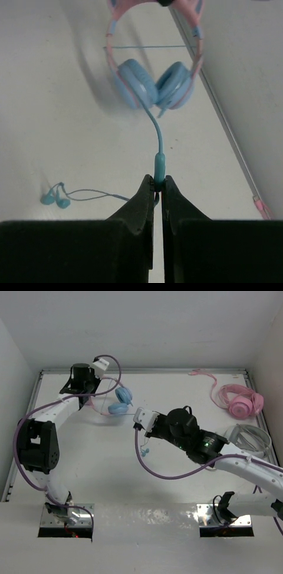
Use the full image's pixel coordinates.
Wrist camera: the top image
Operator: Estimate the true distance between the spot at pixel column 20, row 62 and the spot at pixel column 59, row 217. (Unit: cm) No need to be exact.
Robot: 26 cm
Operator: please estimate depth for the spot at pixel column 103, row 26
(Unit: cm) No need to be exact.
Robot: 51 cm
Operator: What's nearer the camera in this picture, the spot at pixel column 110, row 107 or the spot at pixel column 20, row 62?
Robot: the spot at pixel column 20, row 62
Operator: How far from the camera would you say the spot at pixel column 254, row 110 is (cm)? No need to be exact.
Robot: 63 cm
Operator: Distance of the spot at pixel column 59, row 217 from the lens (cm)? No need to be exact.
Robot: 37 cm
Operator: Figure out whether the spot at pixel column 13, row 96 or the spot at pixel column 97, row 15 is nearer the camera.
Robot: the spot at pixel column 13, row 96
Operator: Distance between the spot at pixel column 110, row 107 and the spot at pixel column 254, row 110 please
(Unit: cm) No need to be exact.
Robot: 42 cm
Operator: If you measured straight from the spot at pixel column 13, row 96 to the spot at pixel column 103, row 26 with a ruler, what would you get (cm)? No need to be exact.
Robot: 25 cm
